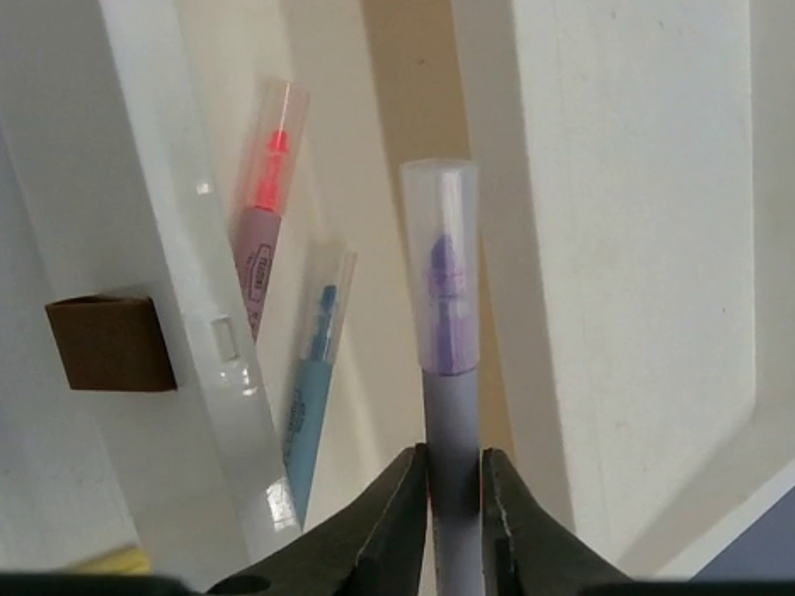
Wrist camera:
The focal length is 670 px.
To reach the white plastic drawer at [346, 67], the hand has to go left.
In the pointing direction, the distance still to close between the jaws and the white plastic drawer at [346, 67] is 8 inches.
